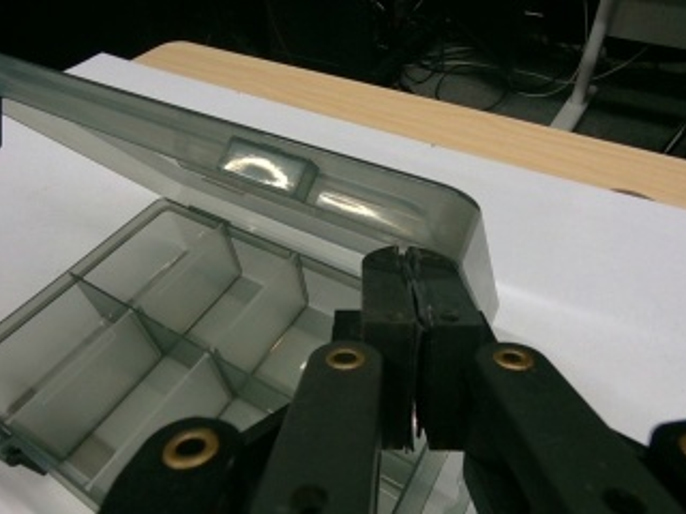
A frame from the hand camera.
Query: What's the z-distance of the spot at <605, 135> from the camera? (Unit: centimeters) Use a full sentence.
Result: Relative to the camera, the spot at <605, 135> sits at a depth of 136 cm.
Query: For this image, is the spot at <118, 283> less than 35 cm away from the camera?
Result: Yes.
Query: What's the range from the camera to the spot at <320, 273>? (Unit: centimeters) Tell me briefly.
Result: The spot at <320, 273> is at a depth of 23 cm.
Query: Which is at less depth: the spot at <470, 97> or the spot at <541, 142>? Use a full sentence.
Result: Of the spot at <470, 97> and the spot at <541, 142>, the camera is closer to the spot at <541, 142>.
Query: What's the range from the camera to the spot at <24, 309>? (Unit: centimeters) Use a full sentence.
Result: In this image, the depth of the spot at <24, 309> is roughly 22 cm.
Query: Compute the depth of the spot at <549, 268> in camera coordinates. (Unit: centimeters) Use a full sentence.
Result: Measured from the camera, the spot at <549, 268> is 26 cm away.
